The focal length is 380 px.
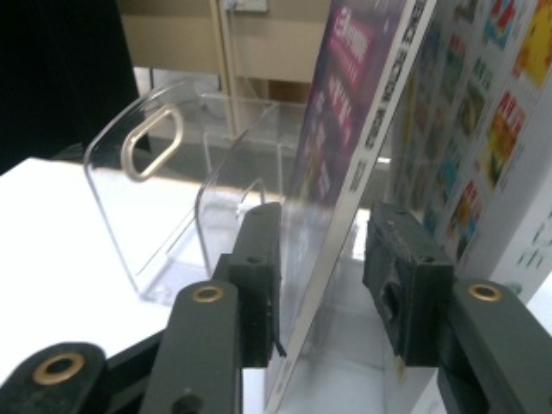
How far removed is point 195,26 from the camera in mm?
1481

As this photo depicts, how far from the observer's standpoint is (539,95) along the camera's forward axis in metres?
0.101

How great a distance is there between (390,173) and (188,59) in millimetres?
1501

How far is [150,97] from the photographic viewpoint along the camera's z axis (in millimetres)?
288

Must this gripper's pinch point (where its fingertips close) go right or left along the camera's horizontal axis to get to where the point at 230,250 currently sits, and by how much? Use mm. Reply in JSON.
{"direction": "left", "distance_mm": 48}

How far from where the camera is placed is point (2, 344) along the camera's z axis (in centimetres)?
29.7

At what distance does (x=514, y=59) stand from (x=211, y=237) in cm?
19.8

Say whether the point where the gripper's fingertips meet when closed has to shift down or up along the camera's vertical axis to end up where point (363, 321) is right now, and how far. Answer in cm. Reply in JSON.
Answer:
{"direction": "down", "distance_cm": 8.4}

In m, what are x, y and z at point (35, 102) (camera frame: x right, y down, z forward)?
(-0.848, -0.369, 1.350)

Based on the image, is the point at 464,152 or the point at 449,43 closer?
the point at 464,152

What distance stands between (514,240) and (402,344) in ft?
0.180

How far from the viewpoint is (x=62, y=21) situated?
120.8 cm

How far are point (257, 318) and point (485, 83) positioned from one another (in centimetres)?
12.2

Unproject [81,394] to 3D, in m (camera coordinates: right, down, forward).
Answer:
(-0.026, 0.025, 0.051)

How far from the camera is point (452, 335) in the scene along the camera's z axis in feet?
0.224

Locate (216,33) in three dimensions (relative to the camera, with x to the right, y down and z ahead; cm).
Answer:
(-22.9, -67.2, 145.9)

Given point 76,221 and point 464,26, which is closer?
point 464,26

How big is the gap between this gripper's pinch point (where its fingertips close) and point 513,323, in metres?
0.060

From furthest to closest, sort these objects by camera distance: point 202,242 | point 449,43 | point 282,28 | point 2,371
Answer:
point 282,28, point 2,371, point 202,242, point 449,43

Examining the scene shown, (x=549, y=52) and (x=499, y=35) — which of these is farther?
(x=499, y=35)

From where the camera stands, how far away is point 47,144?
143.7cm

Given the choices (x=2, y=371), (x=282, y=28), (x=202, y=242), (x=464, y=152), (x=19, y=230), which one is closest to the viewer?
(x=464, y=152)

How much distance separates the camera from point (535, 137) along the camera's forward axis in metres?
0.101

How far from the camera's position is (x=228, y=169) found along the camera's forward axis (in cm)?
26.6

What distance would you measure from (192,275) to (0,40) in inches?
50.86

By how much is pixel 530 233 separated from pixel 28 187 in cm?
51.8

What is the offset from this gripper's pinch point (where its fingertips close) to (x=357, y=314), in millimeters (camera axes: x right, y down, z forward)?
(52, 80, 186)
